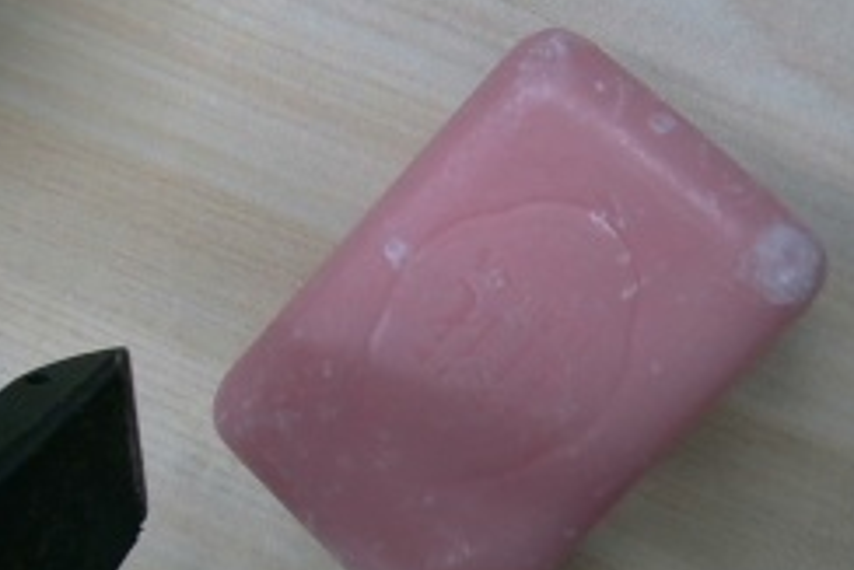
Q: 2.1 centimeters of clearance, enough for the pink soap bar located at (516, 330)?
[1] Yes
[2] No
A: 2
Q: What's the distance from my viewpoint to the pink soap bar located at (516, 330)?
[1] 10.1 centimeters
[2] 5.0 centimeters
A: 1
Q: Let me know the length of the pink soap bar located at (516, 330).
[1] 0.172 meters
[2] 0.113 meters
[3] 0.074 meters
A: 3
